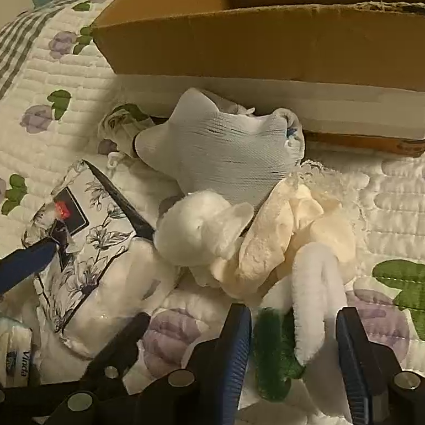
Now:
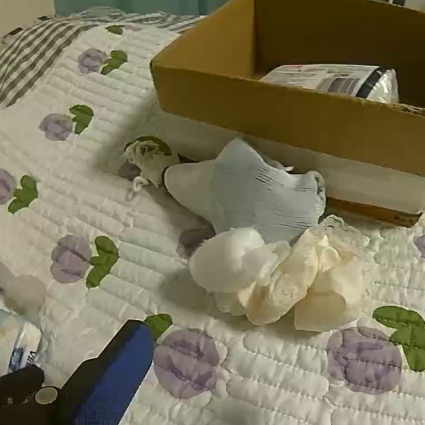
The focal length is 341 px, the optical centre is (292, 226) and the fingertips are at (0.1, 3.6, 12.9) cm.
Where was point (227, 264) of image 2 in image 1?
[185, 238]
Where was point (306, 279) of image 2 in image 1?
[279, 240]
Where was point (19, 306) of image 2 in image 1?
[16, 307]
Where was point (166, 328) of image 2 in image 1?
[152, 311]
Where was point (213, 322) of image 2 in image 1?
[194, 298]
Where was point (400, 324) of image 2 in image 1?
[407, 283]
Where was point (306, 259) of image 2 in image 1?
[276, 217]
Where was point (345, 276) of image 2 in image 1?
[332, 229]
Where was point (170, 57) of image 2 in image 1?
[112, 19]
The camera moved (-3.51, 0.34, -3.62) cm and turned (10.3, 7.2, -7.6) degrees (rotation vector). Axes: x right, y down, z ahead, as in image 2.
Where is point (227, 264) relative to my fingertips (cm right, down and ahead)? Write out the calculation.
In image 1: (185, 238)
Lens distortion: small
With the camera's turn undone = (185, 238) rotated by (-10.3, -7.2, 7.6) degrees = (128, 284)
Parallax in x = 128 - 227 = -99 px
Pixels from centre = 128 - 292 = -164 px
Depth = (focal length * move right - pixels from centre * move ahead) / parallax = (341 * (-3.51) - (-164) * (-3.62)) / (-99) = (-1196.91 - 593.68) / (-99) = -1790.59 / (-99) = 18.1 cm
Right of the camera = (x - centre x) * depth / focal length = (227 - 292) * 18.1 / 341 = -3.5 cm
Down from the camera = (y - centre y) * depth / focal length = (264 - 226) * 18.1 / 341 = 2.0 cm
Offset = (right, down, depth) - fingertips = (-3.5, 2.0, 18.1) - (0.1, 3.6, 12.9) = (-3.6, -1.6, 5.2) cm
Would closing now pinch that exact spot? no
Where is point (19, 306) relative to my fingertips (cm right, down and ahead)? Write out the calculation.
In image 1: (16, 307)
Lens distortion: too large to triangulate
Depth by eye ≈ 18.9 cm
Right of the camera ≈ -20.6 cm
Down from the camera ≈ 6.0 cm
Offset = (right, down, depth) - fingertips = (-20.6, 6.0, 18.9) - (0.1, 3.6, 12.9) = (-20.7, 2.4, 6.0) cm
Would closing now pinch that exact spot? no
